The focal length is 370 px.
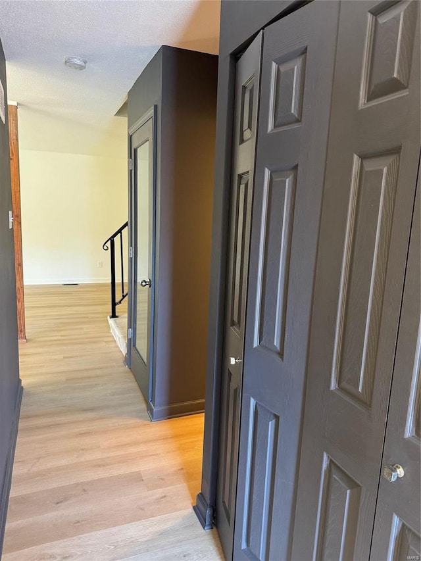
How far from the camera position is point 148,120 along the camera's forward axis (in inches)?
99.6

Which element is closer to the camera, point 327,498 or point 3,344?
point 327,498

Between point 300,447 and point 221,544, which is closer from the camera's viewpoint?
point 300,447

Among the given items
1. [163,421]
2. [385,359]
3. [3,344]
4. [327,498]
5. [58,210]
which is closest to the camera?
[385,359]

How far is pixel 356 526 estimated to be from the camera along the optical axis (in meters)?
0.93

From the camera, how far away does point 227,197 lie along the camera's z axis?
1494 millimetres

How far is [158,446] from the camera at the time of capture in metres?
2.37

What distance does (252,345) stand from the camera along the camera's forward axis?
1292 mm

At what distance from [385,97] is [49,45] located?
225cm

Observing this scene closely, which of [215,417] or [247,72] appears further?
[215,417]

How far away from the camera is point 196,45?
7.29 feet

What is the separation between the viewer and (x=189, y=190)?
247 cm

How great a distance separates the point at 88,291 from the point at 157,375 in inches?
169

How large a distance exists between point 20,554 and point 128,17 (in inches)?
101

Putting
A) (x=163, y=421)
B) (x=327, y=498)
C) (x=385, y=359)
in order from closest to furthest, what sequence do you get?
(x=385, y=359) → (x=327, y=498) → (x=163, y=421)

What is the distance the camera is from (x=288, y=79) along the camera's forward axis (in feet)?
3.54

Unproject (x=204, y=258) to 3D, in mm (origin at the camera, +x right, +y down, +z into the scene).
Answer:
(-39, -158, 2596)

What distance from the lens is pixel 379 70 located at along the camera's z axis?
32.4 inches

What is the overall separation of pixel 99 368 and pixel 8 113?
2.46 meters

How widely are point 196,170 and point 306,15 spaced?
1.51m

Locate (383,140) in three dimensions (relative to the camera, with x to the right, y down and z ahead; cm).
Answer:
(38, -31, 82)

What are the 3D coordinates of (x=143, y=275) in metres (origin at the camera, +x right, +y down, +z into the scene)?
(-0.54, -0.04, 2.96)

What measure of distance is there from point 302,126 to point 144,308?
2.16 meters
